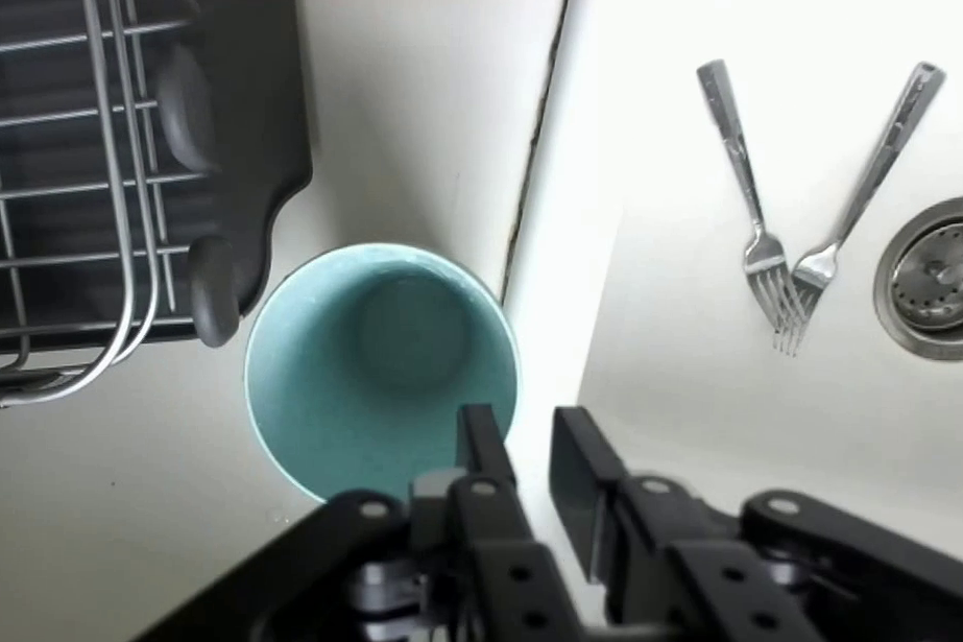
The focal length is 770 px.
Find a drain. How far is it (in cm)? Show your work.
Location: (951, 279)
Edges: (961, 198), (961, 358)
Size in the image = 358 − 198 = 160 px
Actual size ≈ 11.1 cm
Depth = focal length × actual size / size in the image = 770 × 11.1 / 160 = 53.4 cm
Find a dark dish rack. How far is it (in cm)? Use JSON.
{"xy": [251, 107], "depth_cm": 35.0}
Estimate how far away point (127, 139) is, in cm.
32.2
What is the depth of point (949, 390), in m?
0.541
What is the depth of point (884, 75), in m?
0.502
